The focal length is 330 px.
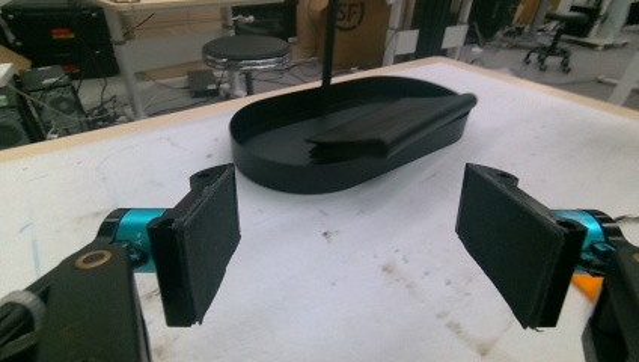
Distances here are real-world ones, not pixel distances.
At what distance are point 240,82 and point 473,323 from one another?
2074mm

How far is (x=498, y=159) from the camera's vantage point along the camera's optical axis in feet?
1.134

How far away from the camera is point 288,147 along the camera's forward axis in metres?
0.345

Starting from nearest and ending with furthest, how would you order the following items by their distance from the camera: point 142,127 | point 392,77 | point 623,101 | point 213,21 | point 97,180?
point 97,180, point 142,127, point 392,77, point 213,21, point 623,101

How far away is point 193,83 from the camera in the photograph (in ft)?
6.929

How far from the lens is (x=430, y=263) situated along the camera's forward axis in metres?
0.226

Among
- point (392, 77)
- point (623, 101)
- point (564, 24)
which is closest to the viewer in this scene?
point (392, 77)

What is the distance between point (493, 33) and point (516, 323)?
4047 millimetres

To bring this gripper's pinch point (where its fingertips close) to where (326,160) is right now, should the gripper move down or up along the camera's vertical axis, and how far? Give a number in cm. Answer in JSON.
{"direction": "up", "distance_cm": 2.6}

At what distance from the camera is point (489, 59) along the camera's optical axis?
9.820 feet

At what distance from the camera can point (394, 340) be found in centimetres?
18.0

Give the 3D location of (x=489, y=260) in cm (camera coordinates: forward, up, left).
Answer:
(9.1, -2.2, -4.8)

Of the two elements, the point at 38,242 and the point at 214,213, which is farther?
the point at 38,242

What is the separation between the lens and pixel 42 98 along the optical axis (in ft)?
4.147

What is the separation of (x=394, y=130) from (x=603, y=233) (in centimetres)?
20.7

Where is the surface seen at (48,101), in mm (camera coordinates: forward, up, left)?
(1279, 312, 1068)

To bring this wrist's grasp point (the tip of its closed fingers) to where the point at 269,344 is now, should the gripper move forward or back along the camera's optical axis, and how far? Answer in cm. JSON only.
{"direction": "forward", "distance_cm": 6.2}

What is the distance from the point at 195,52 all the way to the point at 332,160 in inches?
66.93

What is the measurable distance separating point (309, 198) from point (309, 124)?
5.45 inches

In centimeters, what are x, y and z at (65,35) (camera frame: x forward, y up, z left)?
(202.8, 91.0, 159.0)

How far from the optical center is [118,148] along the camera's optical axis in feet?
1.097

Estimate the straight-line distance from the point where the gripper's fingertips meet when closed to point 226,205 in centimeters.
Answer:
4.1

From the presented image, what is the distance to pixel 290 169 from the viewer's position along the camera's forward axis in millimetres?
267

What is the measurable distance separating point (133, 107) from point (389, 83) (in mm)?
1580

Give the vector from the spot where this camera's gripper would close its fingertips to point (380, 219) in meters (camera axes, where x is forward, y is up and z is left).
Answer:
(0.147, -0.023, -0.039)

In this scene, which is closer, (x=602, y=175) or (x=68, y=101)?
(x=602, y=175)

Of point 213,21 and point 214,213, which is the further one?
point 213,21
